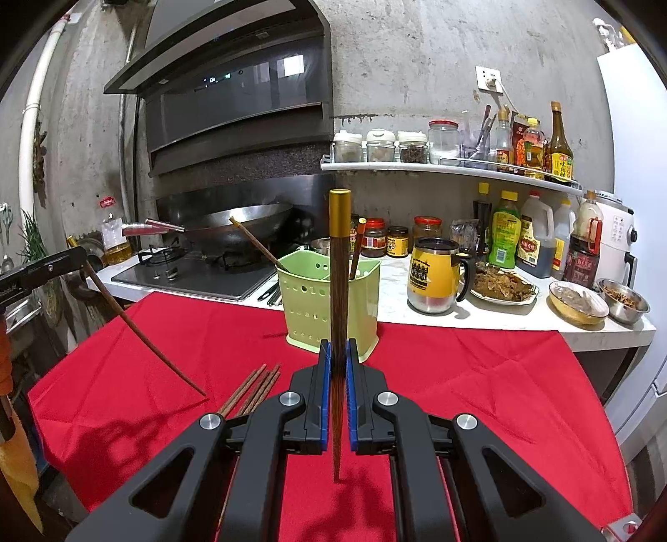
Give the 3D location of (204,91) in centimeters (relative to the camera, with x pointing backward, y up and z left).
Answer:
(-67.8, 74.5, 51.0)

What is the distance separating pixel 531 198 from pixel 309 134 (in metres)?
0.739

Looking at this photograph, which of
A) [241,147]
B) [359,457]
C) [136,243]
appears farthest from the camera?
[136,243]

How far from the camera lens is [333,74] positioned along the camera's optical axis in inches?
24.95

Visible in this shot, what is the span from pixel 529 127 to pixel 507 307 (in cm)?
54.3

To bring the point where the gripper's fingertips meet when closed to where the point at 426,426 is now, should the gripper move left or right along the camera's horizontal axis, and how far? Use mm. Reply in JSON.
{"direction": "right", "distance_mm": 23}

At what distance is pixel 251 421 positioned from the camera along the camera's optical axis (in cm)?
6.2

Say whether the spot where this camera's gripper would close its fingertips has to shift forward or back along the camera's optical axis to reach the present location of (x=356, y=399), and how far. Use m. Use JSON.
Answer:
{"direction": "back", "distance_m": 0.053}

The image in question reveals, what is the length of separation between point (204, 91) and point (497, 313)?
3.893 ft

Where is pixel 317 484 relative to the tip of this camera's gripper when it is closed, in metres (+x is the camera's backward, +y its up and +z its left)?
(-0.065, -0.158, 0.020)

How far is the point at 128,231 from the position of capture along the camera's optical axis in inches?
19.53

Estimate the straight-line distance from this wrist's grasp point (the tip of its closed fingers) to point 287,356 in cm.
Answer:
27.2

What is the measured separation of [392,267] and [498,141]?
0.499 meters

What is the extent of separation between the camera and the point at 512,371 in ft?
0.998

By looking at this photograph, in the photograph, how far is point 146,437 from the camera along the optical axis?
8.46 inches

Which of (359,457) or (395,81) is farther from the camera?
(395,81)

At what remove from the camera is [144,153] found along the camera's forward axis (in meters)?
0.921

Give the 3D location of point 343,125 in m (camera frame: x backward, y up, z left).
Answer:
(-0.711, 0.509, -0.022)

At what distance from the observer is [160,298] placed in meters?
0.563

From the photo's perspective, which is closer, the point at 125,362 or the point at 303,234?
the point at 125,362

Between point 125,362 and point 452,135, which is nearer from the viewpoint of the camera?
point 125,362

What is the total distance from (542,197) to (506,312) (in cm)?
45.0

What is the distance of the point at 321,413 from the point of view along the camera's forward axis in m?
0.070

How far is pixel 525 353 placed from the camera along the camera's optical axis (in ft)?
1.087

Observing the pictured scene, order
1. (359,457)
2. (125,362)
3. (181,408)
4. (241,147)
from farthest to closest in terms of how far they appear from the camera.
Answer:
1. (241,147)
2. (125,362)
3. (181,408)
4. (359,457)

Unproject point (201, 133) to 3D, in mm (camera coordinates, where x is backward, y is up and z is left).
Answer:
(-787, 599, 534)

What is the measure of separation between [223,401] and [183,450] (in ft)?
0.960
